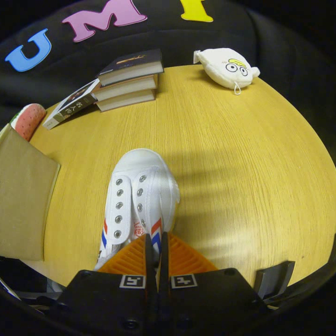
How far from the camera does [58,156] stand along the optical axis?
1.069 feet

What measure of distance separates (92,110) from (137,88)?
187mm

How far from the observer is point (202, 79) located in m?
0.379

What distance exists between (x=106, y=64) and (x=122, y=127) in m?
0.554

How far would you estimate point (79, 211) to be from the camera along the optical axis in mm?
231

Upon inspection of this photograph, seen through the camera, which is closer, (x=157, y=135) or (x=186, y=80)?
(x=157, y=135)

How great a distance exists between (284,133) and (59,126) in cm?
62.6

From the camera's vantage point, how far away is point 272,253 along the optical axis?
133 millimetres

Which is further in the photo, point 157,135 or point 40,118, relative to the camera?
point 40,118

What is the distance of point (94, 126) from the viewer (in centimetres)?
35.4

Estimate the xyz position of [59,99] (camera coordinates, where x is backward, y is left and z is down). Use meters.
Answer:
(-0.637, 0.617, -0.468)

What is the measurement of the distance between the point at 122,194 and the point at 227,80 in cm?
36.3

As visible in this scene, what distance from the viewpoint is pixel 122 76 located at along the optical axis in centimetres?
29.0

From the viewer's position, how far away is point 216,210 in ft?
0.615

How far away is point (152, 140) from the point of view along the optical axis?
0.279m

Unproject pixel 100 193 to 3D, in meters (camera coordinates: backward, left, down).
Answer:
(-0.242, 0.115, 0.050)

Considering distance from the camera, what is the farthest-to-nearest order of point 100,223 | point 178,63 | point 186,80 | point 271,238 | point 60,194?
point 178,63, point 186,80, point 60,194, point 100,223, point 271,238

